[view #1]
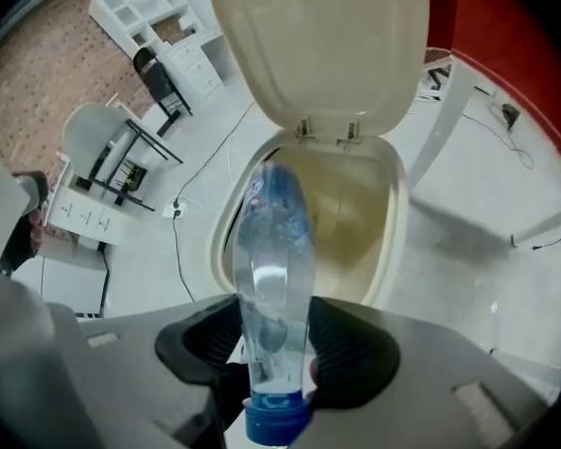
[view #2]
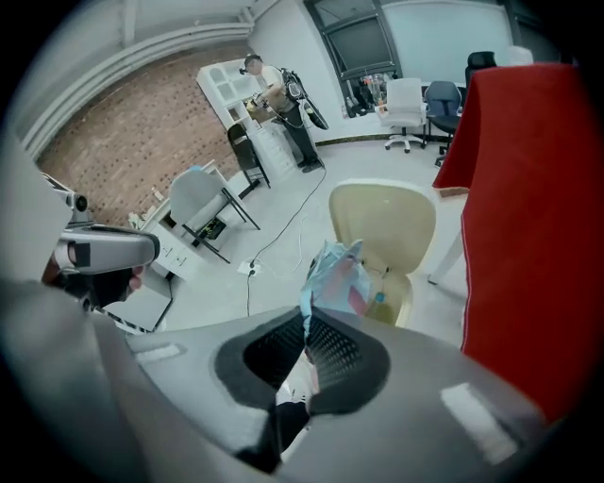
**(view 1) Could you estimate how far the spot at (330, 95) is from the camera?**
approximately 12.6 cm

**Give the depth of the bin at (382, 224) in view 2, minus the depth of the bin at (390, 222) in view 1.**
8.5 cm

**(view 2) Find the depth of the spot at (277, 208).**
approximately 147.2 cm

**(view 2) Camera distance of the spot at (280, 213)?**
approximately 139.3 cm

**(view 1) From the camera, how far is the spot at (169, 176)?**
approximately 98.8 cm

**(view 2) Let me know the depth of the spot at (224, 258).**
approximately 117.4 cm

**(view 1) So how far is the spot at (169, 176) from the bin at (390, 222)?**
approximately 135.4 cm

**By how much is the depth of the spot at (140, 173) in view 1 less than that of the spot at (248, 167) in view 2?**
61.4 cm

